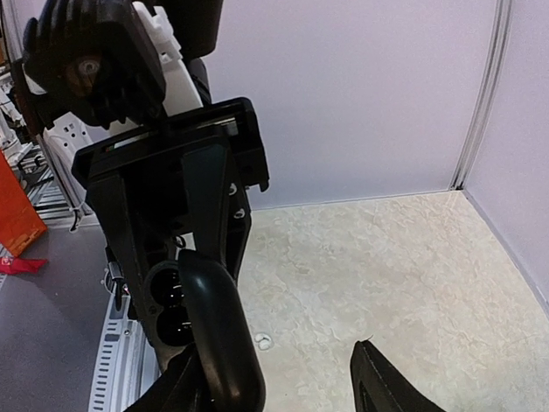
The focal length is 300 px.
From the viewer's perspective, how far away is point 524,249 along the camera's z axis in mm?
499

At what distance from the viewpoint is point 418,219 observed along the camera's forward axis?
2.036ft

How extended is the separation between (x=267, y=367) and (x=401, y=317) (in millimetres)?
234

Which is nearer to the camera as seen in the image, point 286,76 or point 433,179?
point 286,76

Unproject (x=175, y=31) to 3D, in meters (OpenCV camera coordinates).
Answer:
(-0.058, -0.101, 0.146)

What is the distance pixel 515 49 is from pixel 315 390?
0.77 metres

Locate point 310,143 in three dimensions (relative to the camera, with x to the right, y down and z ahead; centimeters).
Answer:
(7.8, -13.3, 62.7)

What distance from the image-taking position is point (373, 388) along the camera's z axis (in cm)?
7.0

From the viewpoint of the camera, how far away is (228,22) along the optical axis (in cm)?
44.8

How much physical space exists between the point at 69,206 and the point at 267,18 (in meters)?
0.63

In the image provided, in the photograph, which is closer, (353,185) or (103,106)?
(103,106)

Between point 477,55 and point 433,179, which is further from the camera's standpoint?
point 433,179

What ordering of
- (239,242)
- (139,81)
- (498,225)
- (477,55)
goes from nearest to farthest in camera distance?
(139,81)
(239,242)
(477,55)
(498,225)

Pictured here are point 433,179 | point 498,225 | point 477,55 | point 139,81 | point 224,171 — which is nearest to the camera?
point 139,81

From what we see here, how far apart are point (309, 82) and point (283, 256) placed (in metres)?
0.34

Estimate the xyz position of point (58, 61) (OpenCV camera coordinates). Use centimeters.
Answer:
(-6.2, -4.1, 6.3)

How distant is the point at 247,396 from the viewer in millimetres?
73

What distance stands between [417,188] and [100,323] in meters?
0.80

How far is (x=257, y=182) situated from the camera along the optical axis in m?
0.16

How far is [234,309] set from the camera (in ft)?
0.28

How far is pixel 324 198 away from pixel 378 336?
1.258 ft

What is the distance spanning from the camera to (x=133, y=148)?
5.04 inches

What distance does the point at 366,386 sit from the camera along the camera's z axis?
0.08m
